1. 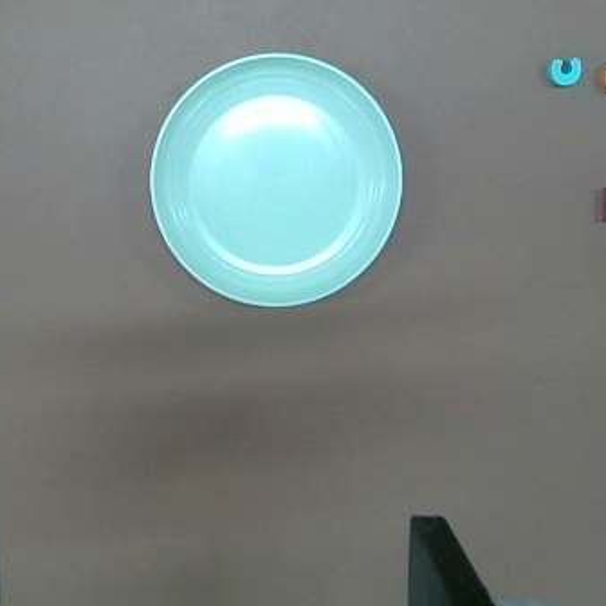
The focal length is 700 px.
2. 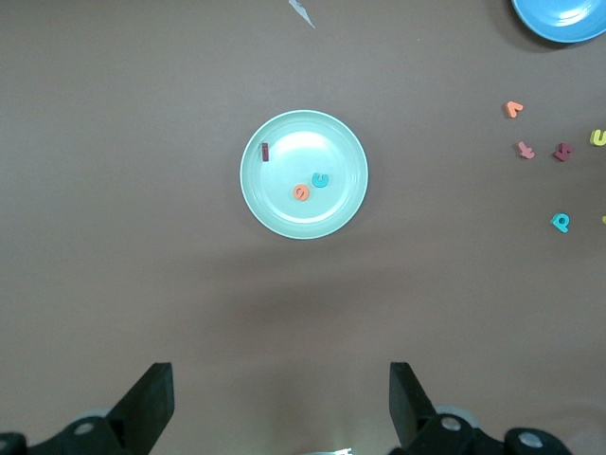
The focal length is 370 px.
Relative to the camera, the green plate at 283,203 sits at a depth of 0.59m.
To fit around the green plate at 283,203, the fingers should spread 0.20m.
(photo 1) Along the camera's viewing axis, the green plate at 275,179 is 0.57m out.
